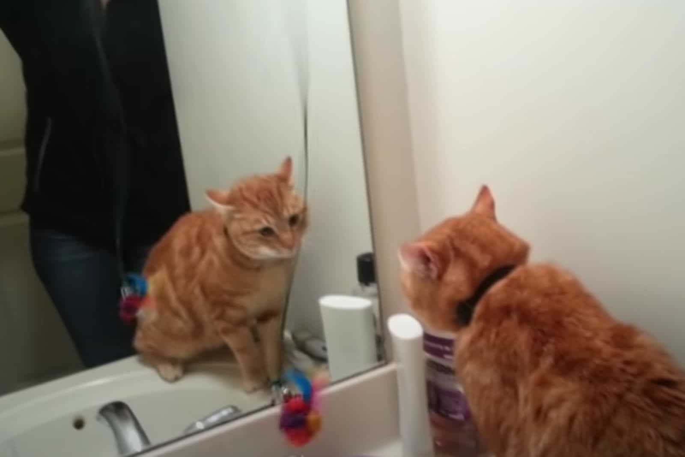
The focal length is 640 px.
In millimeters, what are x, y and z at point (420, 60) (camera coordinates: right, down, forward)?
(103, -221, 841)

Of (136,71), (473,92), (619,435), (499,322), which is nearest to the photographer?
(619,435)

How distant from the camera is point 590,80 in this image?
64 centimetres

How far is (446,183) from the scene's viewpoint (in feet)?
2.81

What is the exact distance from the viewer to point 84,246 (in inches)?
38.2

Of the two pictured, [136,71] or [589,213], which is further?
[136,71]

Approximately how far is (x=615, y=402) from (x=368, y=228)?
437 mm

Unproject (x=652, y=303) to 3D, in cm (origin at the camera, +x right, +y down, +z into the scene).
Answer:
(31, 8, 64)

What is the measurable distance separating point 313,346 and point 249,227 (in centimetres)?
20

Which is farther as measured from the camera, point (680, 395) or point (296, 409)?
point (296, 409)

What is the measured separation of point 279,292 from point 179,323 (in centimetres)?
15

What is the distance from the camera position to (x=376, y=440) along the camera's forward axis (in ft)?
2.78

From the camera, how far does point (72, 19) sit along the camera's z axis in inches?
36.6

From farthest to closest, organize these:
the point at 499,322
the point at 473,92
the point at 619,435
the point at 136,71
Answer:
1. the point at 136,71
2. the point at 473,92
3. the point at 499,322
4. the point at 619,435

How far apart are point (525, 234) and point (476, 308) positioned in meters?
0.18

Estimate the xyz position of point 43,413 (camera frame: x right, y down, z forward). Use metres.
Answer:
(-0.40, 0.25, 0.85)

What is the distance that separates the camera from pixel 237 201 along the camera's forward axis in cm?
91

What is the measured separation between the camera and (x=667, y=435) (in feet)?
1.64

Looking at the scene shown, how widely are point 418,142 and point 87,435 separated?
1.90 ft

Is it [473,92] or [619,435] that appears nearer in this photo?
[619,435]

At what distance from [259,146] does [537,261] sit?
0.45m

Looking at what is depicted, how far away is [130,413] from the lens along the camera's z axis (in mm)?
848

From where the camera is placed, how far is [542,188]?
28.7 inches
